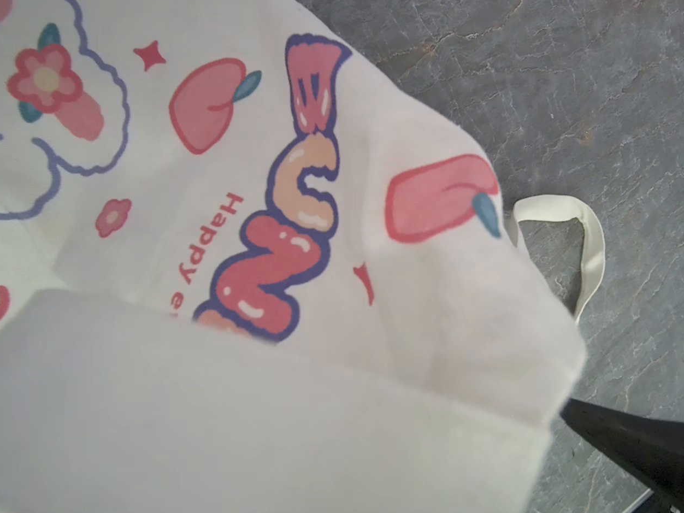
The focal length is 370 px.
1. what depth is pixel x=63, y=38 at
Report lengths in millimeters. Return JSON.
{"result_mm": 232}
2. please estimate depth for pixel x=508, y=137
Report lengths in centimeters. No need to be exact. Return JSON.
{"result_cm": 30}
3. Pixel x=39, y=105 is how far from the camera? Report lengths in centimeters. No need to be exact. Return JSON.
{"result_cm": 23}
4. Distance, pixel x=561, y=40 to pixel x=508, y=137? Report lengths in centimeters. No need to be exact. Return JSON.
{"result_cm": 11}
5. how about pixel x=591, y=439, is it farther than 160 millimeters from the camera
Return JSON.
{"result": false}
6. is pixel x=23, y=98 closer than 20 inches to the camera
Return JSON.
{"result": true}
